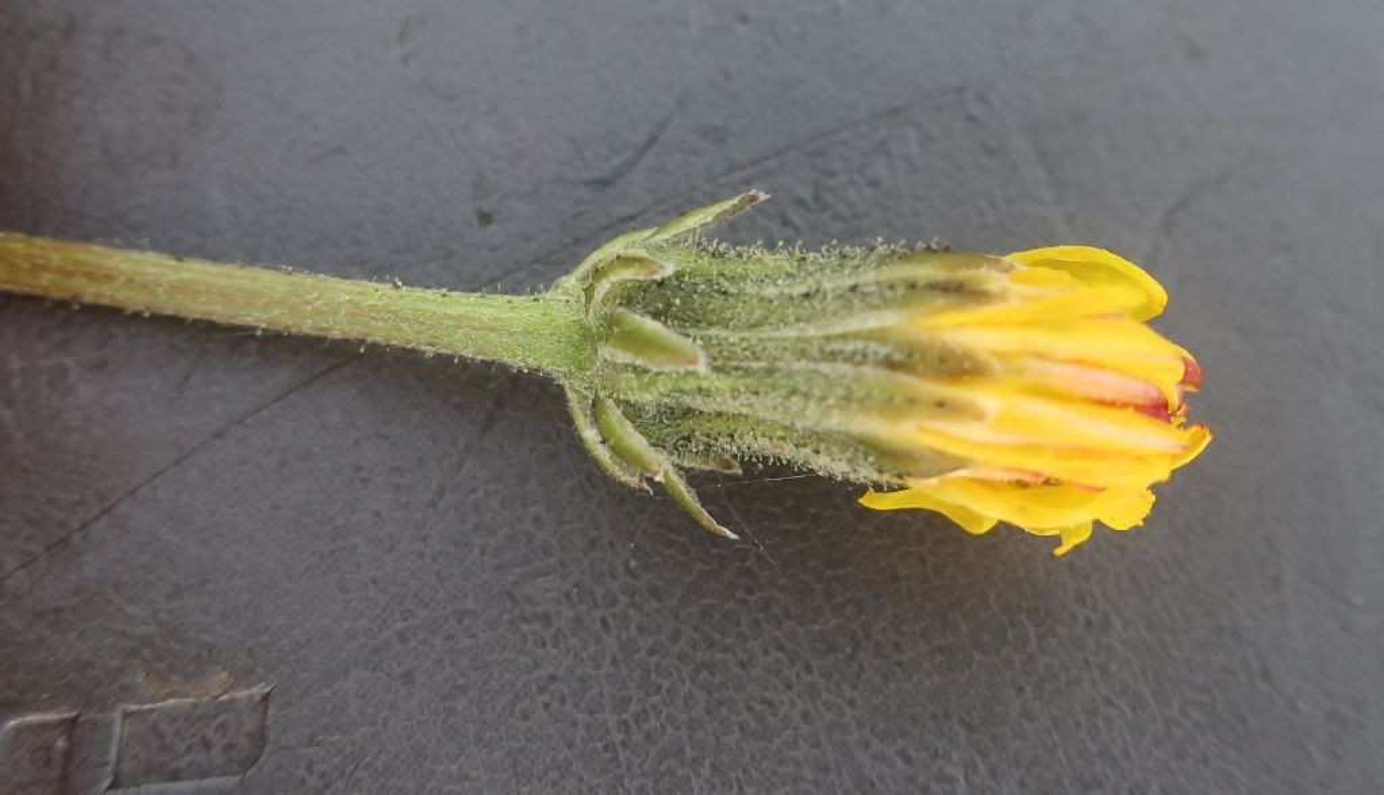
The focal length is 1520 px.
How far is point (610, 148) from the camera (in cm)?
5.7
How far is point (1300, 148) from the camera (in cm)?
6.0
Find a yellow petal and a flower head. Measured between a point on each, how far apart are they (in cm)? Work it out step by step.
Yellow petal: at (1085, 348), depth ~ 4.3 cm
Flower head: at (885, 376), depth ~ 4.4 cm
Gap across the image ~ 0.6 cm
Depth gap = 4.4 - 4.3 = 0.1 cm
Straight-line distance = sqrt(gap across the image**2 + depth gap**2) = sqrt(0.6**2 + 0.1**2) = 0.6 cm
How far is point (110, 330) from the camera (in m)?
0.054
